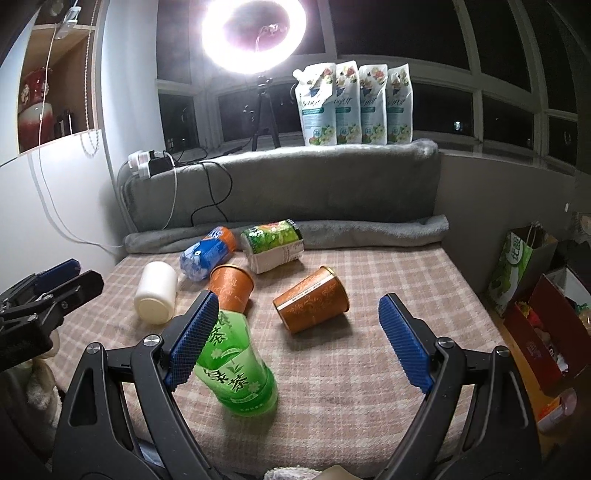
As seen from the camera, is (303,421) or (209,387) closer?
(209,387)

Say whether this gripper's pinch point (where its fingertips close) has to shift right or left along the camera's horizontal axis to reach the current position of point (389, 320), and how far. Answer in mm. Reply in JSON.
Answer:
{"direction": "right", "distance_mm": 44}

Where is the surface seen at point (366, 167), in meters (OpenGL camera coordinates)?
(0.140, 0.133, -0.432)

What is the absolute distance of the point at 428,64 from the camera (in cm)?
82.0

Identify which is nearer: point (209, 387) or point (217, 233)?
point (209, 387)

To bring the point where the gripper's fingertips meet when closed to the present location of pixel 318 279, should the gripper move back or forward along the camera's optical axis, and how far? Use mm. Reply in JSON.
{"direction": "forward", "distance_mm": 156}

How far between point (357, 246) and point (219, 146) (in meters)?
1.06

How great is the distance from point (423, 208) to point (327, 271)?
0.31 metres

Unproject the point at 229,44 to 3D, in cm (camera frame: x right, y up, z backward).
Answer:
(-17.3, 48.3, -41.4)

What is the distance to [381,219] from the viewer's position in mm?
479

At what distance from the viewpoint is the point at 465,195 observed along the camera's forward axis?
0.42 metres

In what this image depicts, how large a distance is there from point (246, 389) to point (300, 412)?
3.08 inches

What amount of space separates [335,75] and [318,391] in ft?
1.96

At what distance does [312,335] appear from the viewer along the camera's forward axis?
0.908ft

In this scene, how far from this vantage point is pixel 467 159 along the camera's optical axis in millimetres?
386

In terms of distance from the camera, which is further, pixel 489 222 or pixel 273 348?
pixel 489 222

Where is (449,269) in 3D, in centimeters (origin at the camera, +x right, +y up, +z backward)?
(27.8, -6.6, -34.3)

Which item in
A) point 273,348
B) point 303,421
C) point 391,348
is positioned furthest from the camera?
point 273,348

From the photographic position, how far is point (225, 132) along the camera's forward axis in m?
1.18

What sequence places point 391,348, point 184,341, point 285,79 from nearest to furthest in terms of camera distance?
point 184,341, point 391,348, point 285,79

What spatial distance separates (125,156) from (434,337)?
2.723ft

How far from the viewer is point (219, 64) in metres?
0.43

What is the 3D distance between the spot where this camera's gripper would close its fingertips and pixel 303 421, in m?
0.16

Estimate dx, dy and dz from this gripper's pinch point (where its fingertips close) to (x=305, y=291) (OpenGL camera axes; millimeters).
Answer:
(9, -35, -146)

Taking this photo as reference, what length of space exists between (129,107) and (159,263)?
60.8 centimetres

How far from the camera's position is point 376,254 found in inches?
16.76

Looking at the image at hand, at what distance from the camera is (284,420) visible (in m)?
0.17
